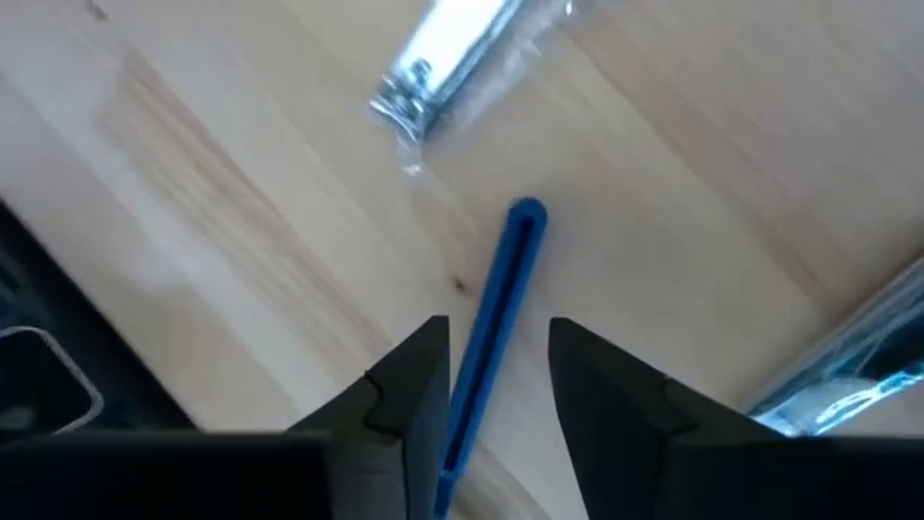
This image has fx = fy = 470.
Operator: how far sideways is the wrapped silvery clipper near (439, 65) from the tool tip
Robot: To be in line with the wrapped silvery clipper near (439, 65), the fingertips should slide 15 millimetres left.
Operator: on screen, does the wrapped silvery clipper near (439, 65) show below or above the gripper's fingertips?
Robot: In the image, the wrapped silvery clipper near (439, 65) is above the gripper's fingertips.
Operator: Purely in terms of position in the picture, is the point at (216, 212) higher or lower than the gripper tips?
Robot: In the picture, the point at (216, 212) appears higher than the gripper tips.
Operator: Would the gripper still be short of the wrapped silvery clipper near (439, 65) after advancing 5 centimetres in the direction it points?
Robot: no
